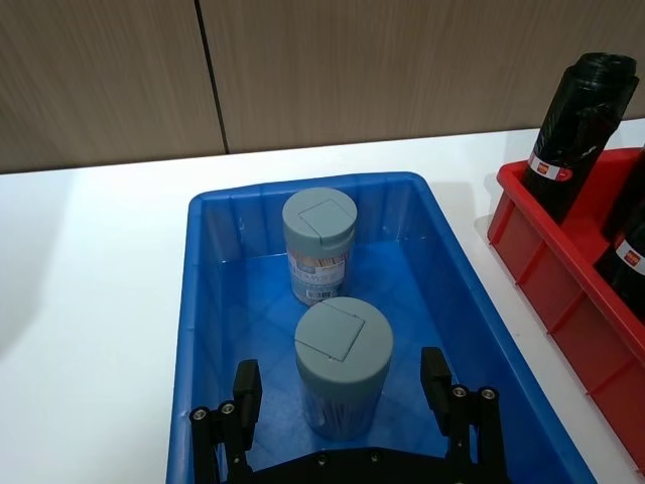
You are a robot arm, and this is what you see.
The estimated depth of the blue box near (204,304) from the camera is 0.23 meters.
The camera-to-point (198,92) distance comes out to 0.39 meters.
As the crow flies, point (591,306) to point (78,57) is 0.45 meters.
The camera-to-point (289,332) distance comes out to 0.29 meters.
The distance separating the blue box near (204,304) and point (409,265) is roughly 0.17 meters.
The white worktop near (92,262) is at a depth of 0.33 meters.
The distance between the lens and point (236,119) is 0.42 meters.
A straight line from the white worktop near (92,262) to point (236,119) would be 0.20 meters long.
